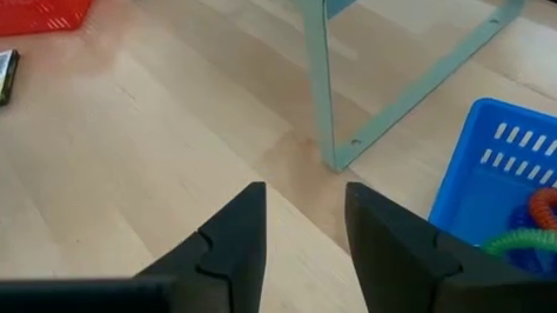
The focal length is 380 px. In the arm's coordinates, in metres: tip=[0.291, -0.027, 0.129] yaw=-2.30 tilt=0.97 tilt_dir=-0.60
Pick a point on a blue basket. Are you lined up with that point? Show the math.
Blue basket: at (525, 152)
Where the gripper would land if it went straight down: (336, 299)
Offset right in the image ≈ 0.122 m
Offset up in the image ≈ 0.075 m
Image right, in the arm's axes = (cos(yaw), sin(yaw)) = (cos(-2.30), sin(-2.30)) = (-0.666, -0.746)
Image up, in the arm's axes = (-sin(yaw), cos(yaw)) = (0.746, -0.666)
Move = offset right × image right + offset up × image up = 0.122 × (-0.666, -0.746) + 0.075 × (0.746, -0.666) = (-0.025, -0.141) m
Goal = tip + move = (0.291, -0.027) + (-0.025, -0.141) = (0.266, -0.168) m
Length of the move = √((-0.025)² + (-0.141)²) = 0.143 m
Lined up (within 0.02 m)? 0.143 ≥ 0.02, so no
